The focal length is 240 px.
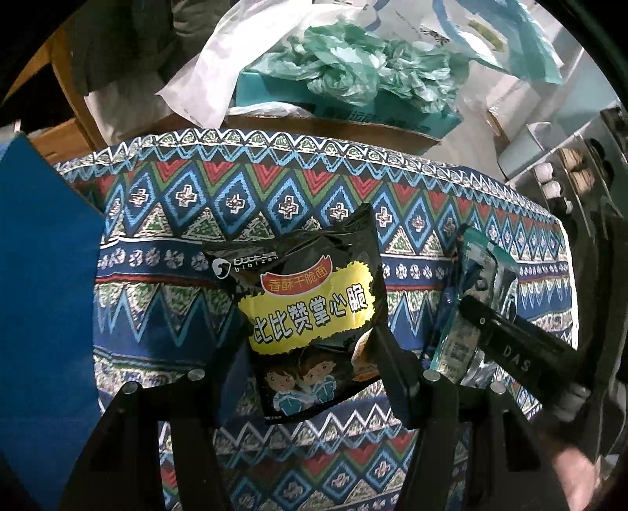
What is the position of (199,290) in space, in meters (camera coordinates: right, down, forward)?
(-0.067, 0.015, 0.131)

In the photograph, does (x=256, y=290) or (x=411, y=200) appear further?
(x=411, y=200)

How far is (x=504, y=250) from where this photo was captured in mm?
182

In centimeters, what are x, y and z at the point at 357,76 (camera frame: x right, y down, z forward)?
(4.2, -17.6, 17.0)

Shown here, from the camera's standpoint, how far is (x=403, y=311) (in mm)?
175

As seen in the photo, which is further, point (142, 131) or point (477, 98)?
point (142, 131)

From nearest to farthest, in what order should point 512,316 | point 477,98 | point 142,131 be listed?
point 512,316 → point 477,98 → point 142,131

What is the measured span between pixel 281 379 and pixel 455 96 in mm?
387

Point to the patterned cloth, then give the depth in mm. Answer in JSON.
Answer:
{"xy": [177, 236], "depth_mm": 131}

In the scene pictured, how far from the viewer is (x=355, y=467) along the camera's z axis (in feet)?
0.438

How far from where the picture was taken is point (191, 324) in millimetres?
124

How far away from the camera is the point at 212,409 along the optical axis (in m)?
0.060

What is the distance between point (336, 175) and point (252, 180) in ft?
0.202

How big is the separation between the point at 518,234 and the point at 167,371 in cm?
37.8

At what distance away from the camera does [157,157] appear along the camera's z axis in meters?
0.135

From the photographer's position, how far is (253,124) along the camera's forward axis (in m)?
0.261

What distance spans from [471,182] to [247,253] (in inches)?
9.18

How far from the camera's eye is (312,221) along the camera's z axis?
165mm
